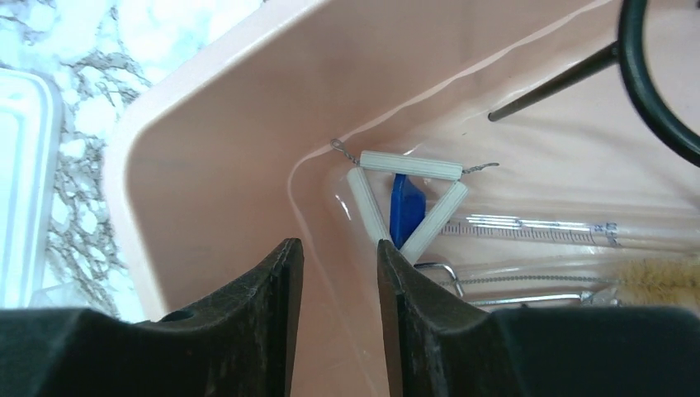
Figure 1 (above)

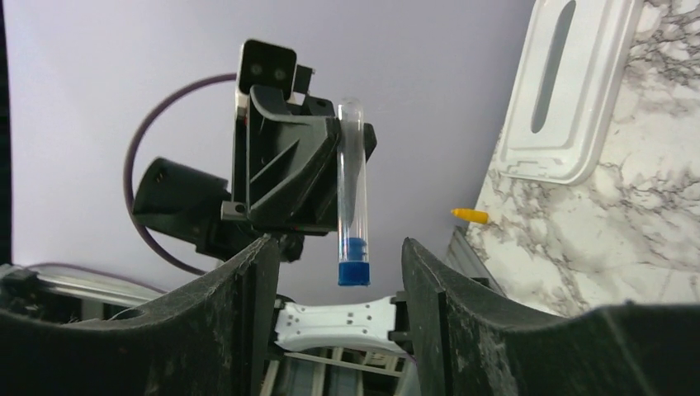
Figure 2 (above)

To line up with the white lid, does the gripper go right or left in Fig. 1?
left
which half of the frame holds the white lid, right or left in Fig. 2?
right
